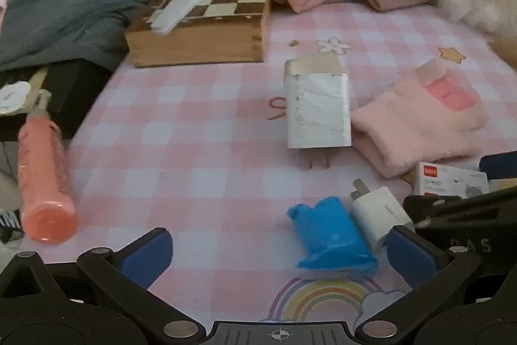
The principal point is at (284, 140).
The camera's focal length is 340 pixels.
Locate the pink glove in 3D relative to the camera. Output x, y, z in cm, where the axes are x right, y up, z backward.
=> (10.9, 2.2, -25.1)
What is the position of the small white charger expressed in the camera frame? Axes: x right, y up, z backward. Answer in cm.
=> (5.6, -3.6, -18.7)
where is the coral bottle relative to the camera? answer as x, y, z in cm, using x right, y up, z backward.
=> (-16.7, -2.0, -19.3)
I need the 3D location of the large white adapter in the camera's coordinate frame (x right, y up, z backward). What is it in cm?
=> (2.3, 2.5, -22.6)
